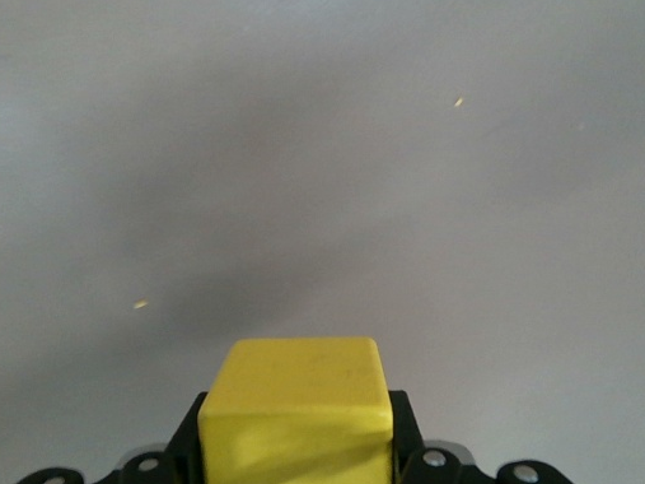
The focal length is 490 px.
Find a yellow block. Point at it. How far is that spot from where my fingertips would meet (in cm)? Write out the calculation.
Where the fingertips would meet: at (302, 414), depth: about 16.4 cm
Yellow block: at (297, 427), depth: about 12.2 cm
Forward = object depth - fingertip depth = 12.2 - 16.4 = -4.2 cm
Right of the fingertips: about 0.1 cm
Down from the fingertips: about -1.2 cm
Total distance = sqrt(forward^2 + right^2 + down^2) = sqrt((-4.2)^2 + 0.1^2 + (-1.2)^2) = 4.4 cm
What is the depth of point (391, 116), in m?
0.292
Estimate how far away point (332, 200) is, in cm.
31.2
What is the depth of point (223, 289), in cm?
33.3
